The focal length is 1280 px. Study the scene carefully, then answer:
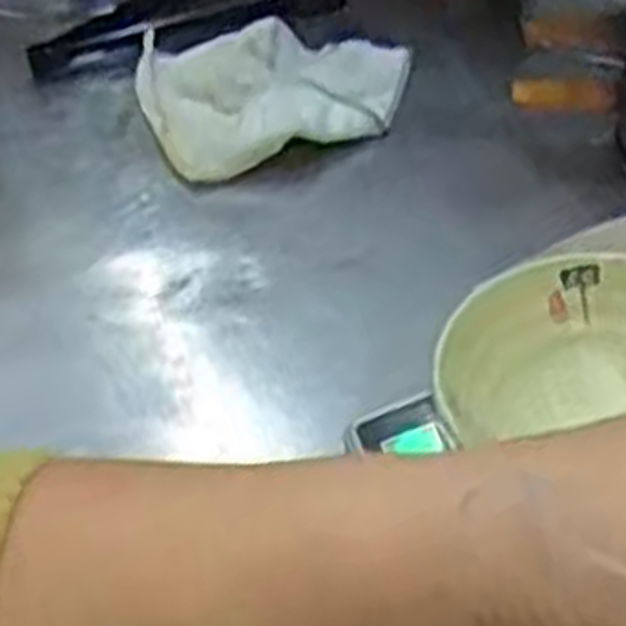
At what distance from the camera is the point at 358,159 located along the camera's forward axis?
94.9cm

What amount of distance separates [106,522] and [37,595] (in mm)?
21

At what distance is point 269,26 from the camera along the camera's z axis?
1.051 meters

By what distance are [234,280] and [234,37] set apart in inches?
9.74

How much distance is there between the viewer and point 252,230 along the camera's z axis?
0.924m

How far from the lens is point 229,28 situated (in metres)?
1.084

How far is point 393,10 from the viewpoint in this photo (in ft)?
3.775

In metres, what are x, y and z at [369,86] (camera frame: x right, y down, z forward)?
(0.045, -0.181, 1.015)

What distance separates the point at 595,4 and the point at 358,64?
21.4 cm

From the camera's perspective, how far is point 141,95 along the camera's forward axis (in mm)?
1034

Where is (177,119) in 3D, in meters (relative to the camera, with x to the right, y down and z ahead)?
(-0.105, -0.151, 0.984)

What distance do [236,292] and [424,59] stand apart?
27.7 cm

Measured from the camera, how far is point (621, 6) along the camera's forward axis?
893 millimetres

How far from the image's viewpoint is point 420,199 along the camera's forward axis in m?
0.918

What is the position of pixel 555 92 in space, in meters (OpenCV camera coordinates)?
(0.177, -0.162, 0.935)

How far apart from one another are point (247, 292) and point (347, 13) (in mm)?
354

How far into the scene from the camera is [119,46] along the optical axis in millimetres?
1078

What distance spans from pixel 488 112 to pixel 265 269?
0.204 metres
